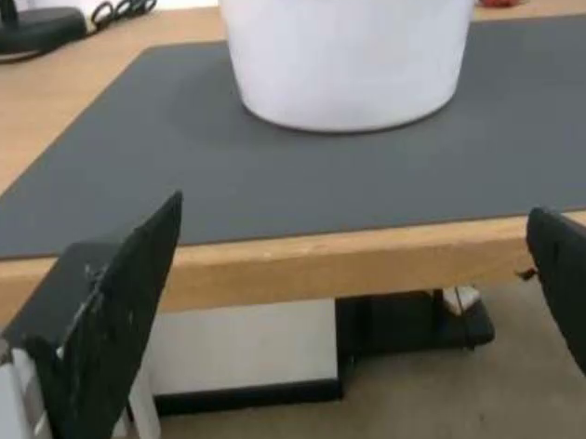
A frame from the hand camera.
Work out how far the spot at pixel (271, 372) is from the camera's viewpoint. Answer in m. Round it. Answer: 1.18 m
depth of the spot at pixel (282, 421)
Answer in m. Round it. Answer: 1.15 m
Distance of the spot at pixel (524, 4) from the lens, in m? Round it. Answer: 0.66 m
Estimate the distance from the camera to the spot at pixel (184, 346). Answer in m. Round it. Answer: 1.15 m
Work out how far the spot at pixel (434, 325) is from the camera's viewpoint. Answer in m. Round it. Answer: 1.31 m
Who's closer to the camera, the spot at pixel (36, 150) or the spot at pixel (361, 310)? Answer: the spot at pixel (36, 150)
